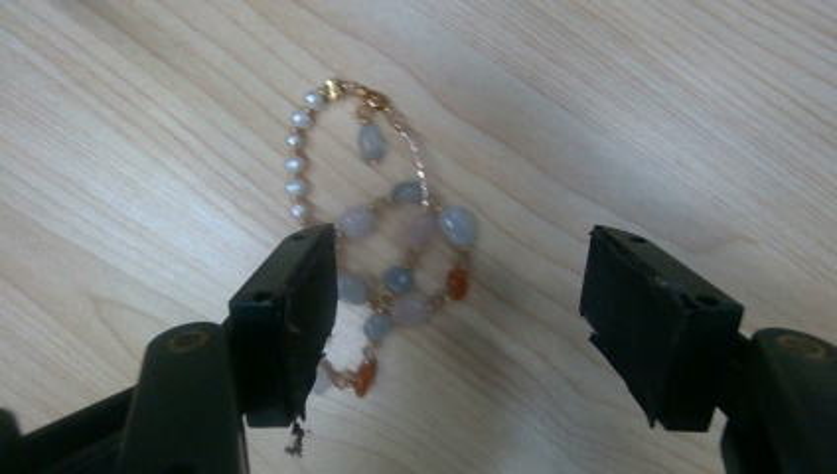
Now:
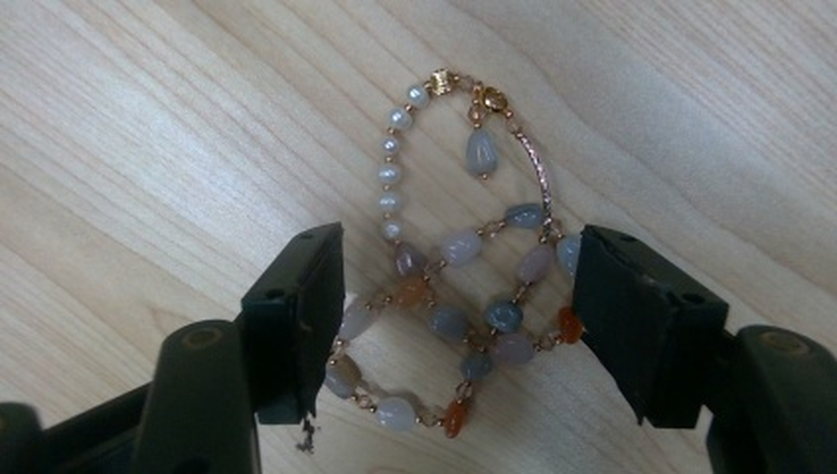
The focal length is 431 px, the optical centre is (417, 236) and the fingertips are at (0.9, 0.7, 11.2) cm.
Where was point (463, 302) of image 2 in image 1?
[362, 269]
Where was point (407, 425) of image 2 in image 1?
[323, 390]
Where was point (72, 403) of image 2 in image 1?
[15, 396]
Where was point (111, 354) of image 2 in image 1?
[54, 344]
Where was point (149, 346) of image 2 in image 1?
[89, 334]
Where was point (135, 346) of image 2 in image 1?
[76, 335]
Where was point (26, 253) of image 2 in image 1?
out of view
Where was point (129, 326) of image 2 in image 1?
[71, 317]
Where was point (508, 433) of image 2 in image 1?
[412, 391]
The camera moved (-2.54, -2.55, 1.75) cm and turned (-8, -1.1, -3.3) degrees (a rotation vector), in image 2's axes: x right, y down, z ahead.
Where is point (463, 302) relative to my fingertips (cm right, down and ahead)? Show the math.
Same point in image 1: (362, 269)
Lens distortion: small
With the camera's turn undone = (362, 269) rotated by (8, 1.1, 3.3) degrees = (370, 206)
Disparity in y = 206 − 302 = -96 px
Pixels from centre = 206 − 236 = -30 px
Depth = (focal length × move down − pixels from centre × move ahead) / disparity = (431 × (-2.55) − (-30) × 1.75) / (-96) = (-1099.05 − (-52.5)) / (-96) = -1046.55 / (-96) = 10.9 cm
Right of the camera = (x − centre x) × depth / focal length = (463 − 417) × 10.9 / 431 = 1.2 cm
Down from the camera = (y − centre y) × depth / focal length = (302 − 236) × 10.9 / 431 = 1.7 cm
From the fingertips = (right, down, depth) − fingertips = (1.2, 1.7, 10.9) − (0.9, 0.7, 11.2) = (0.3, 1.0, -0.3) cm
Between the fingers? yes
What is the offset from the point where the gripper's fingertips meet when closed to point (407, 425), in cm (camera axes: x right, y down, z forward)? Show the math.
Same point in image 1: (323, 390)
Lens distortion: small
With the camera's turn undone = (323, 390) rotated by (8, 1.1, 3.3) degrees = (328, 319)
Disparity in y = 319 − 425 = -106 px
Pixels from centre = 319 − 236 = 83 px
Depth = (focal length × move down − pixels from centre × move ahead) / disparity = (431 × (-2.55) − 83 × 1.75) / (-106) = (-1099.05 − 145.25) / (-106) = -1244.3 / (-106) = 11.7 cm
Right of the camera = (x − centre x) × depth / focal length = (407 − 417) × 11.7 / 431 = -0.3 cm
Down from the camera = (y − centre y) × depth / focal length = (425 − 236) × 11.7 / 431 = 5.1 cm
From the fingertips = (right, down, depth) − fingertips = (-0.3, 5.1, 11.7) − (0.9, 0.7, 11.2) = (-1.2, 4.4, 0.5) cm
Between the fingers? no
